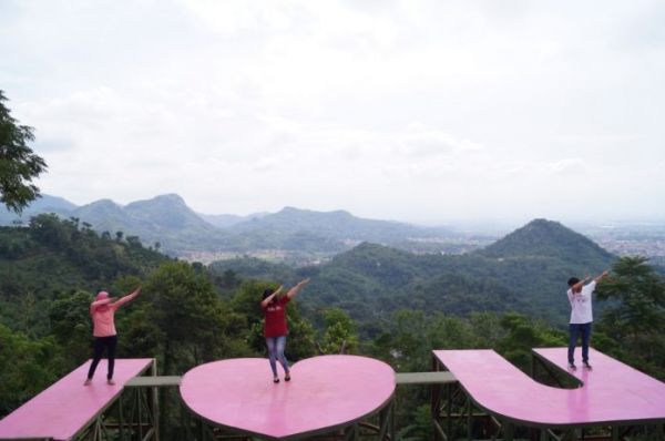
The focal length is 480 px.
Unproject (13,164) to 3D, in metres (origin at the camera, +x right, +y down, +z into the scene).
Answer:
(-7.37, -1.29, 11.14)

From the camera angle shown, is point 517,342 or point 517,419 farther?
point 517,342

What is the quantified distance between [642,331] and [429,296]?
153 feet

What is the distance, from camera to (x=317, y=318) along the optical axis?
48594mm

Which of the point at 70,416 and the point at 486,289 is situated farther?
the point at 486,289

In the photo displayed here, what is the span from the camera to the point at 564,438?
977 cm

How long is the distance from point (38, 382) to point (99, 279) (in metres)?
30.4

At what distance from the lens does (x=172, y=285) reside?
74.2 ft

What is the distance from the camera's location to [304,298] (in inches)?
2672

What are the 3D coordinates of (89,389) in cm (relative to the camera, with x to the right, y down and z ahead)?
(-432, 300, 856)

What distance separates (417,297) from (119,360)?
199ft

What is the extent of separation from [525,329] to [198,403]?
18.5 meters

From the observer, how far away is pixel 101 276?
46.0 m

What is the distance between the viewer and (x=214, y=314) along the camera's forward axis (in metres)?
23.0

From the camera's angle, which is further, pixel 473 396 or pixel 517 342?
pixel 517 342

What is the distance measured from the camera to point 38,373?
17219mm

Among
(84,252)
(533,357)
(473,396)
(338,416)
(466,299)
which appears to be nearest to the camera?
(338,416)

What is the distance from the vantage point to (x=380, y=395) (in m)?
7.49

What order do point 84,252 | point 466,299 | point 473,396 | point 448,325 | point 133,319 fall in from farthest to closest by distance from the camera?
point 466,299
point 84,252
point 448,325
point 133,319
point 473,396

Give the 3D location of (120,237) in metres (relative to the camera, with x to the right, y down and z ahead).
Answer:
(-27.55, 2.23, 62.56)

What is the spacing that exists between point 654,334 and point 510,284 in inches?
2164

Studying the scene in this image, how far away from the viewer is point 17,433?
6.73m

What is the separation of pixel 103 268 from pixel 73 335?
23.1 m
